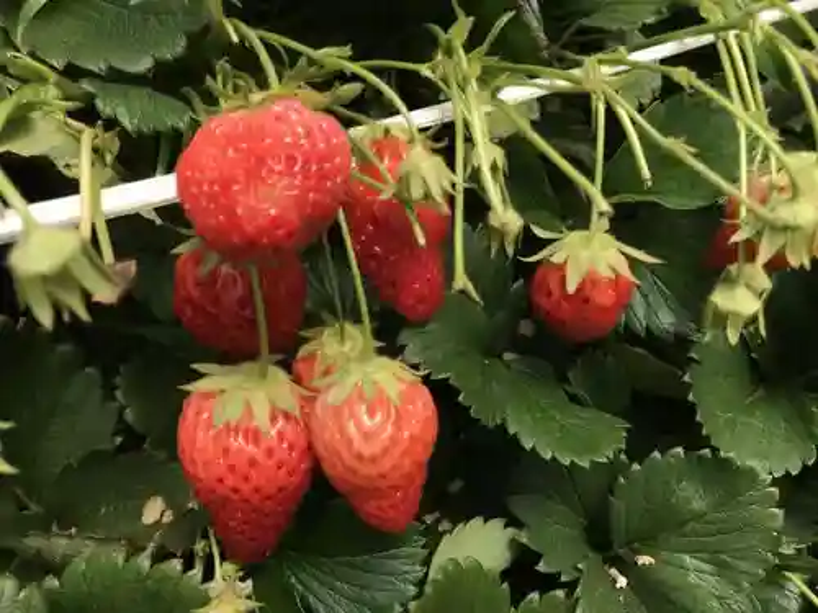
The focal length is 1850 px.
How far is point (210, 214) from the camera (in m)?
0.42
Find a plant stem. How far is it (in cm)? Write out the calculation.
Location: (460, 210)
Opposite edges: (452, 77), (467, 295)
Size in the image = √((467 - 452)² + (295 - 77)²) = 219 px
Physical size ≈ 5.2 cm
Depth = focal length · physical size / size in the image = 1850 · 5.2 / 219 = 43.9 cm
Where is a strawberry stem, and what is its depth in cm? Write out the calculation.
Location: (741, 129)
Opposite edges: (728, 35), (745, 260)
Size in the image = √((745 - 728)² + (260 - 35)²) = 226 px
Physical size ≈ 6.3 cm
Depth = focal length · physical size / size in the image = 1850 · 6.3 / 226 = 51.6 cm
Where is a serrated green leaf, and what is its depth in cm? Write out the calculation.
Location: (509, 388)
Opposite edges: (404, 329), (609, 455)
Size in the image = √((609 - 404)² + (455 - 329)²) = 241 px
Physical size ≈ 6.8 cm
Depth = focal length · physical size / size in the image = 1850 · 6.8 / 241 = 52.2 cm
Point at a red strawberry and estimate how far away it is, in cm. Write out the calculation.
Location: (246, 471)
Opposite edges: (213, 393), (272, 550)
Size in the image = √((272 - 213)² + (550 - 393)²) = 168 px
Physical size ≈ 4.1 cm
Depth = focal length · physical size / size in the image = 1850 · 4.1 / 168 = 45.1 cm
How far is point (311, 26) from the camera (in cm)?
55.1
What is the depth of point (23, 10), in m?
0.49
